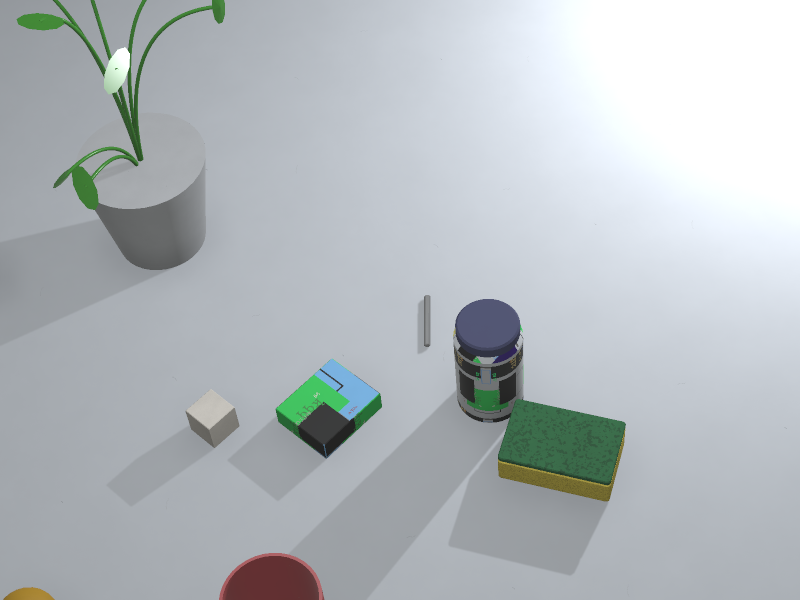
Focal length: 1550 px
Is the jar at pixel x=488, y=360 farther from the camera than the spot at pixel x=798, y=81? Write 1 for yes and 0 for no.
0
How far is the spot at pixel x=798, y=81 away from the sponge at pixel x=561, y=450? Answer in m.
~0.62 metres
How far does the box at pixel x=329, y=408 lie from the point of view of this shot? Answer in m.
~1.57 metres
